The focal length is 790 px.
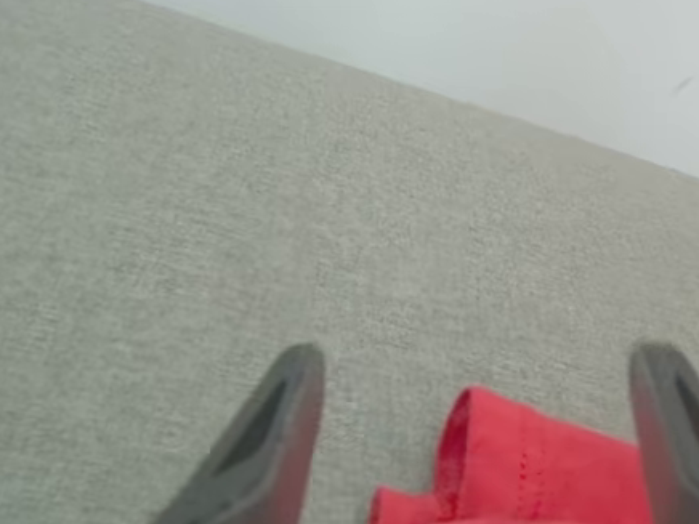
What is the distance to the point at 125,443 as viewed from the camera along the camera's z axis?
0.163 meters

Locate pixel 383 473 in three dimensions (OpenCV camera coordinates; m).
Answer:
(0.008, 0.047, 0.170)

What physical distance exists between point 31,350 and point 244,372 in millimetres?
45

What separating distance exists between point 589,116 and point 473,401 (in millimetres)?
431

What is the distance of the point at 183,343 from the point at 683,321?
16.5 cm

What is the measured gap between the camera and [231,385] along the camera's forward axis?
181 mm

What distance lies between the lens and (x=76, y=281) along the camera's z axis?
19.7cm

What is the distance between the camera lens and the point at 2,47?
11.27 inches

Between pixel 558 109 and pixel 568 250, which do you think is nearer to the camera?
pixel 568 250

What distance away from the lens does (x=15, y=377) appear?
0.171 m

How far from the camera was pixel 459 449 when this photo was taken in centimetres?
16.8

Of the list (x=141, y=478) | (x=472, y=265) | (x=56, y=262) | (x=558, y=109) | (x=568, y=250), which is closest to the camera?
(x=141, y=478)

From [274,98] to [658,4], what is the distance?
32.4 cm

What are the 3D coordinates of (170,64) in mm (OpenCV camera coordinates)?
(-66, -73, 312)

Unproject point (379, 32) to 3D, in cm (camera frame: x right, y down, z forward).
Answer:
(2.2, -15.1, 53.3)

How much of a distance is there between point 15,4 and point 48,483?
0.232 meters

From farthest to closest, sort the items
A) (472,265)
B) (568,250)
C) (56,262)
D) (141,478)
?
1. (568,250)
2. (472,265)
3. (56,262)
4. (141,478)

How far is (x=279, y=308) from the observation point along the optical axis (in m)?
0.205

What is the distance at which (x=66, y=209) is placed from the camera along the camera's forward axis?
219 mm

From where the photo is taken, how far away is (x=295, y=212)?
0.797ft

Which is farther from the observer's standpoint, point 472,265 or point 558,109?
point 558,109

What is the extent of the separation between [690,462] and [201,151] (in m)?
0.207
